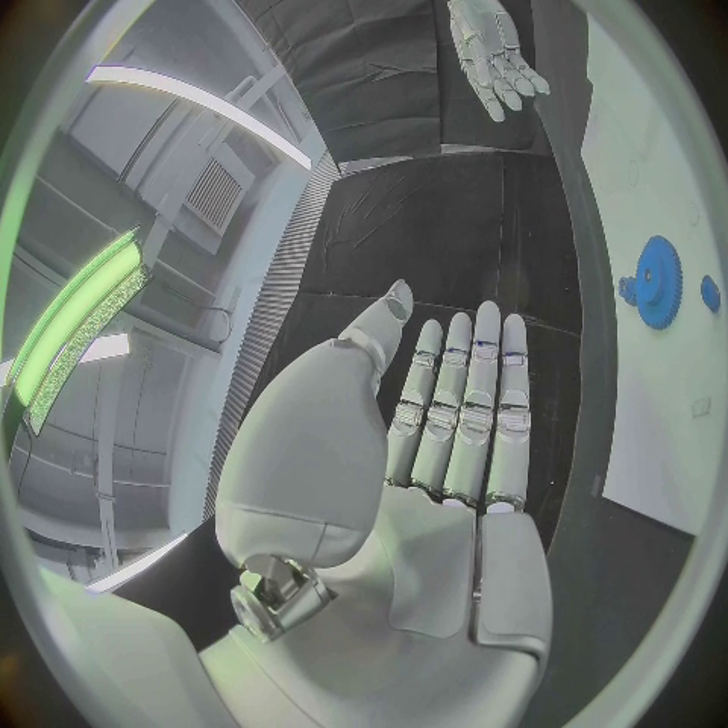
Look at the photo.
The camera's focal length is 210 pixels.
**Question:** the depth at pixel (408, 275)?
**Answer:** 32.3 inches

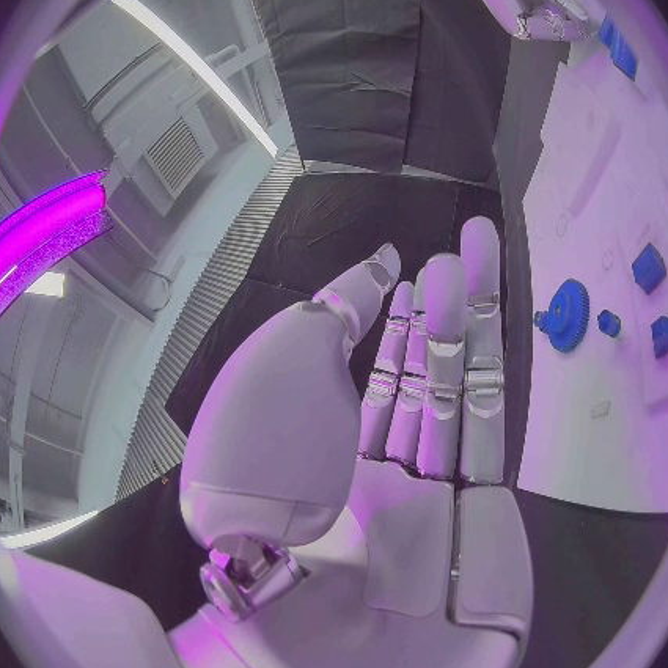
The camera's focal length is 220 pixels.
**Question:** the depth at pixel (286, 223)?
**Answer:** 46.4 inches

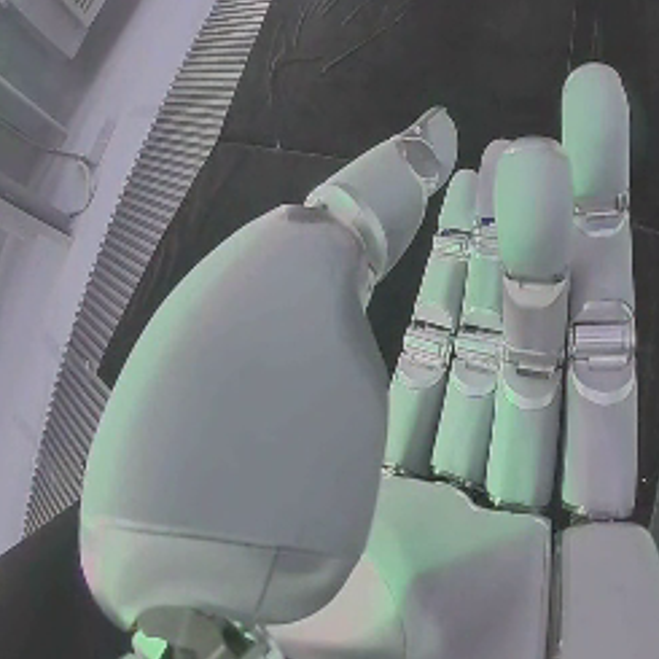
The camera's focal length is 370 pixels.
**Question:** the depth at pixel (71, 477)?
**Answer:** 48.6 inches

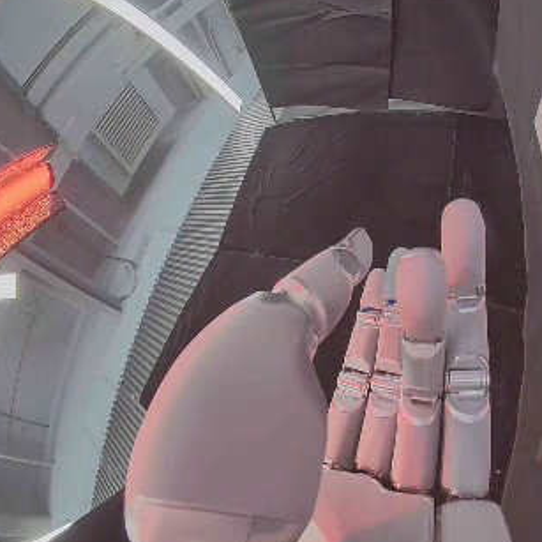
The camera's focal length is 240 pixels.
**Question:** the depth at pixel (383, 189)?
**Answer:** 34.8 inches

